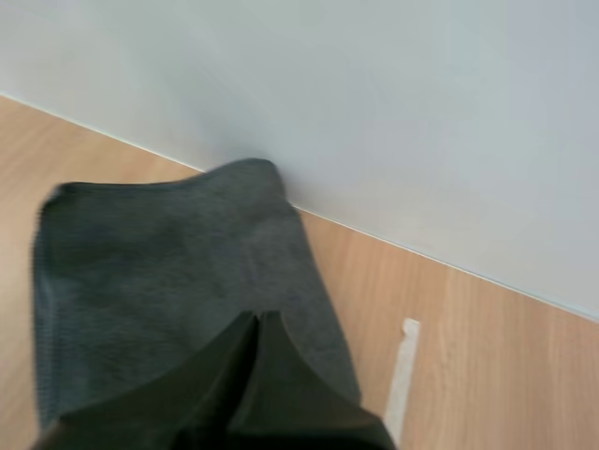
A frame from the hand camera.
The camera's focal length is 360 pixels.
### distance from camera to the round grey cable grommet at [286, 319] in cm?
I'd need a view that shows the round grey cable grommet, and this one doesn't.

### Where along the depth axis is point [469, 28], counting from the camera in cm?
16.2 centimetres from the camera.

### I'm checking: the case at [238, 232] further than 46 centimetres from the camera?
I can't see the case here.

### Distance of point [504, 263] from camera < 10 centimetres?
No.

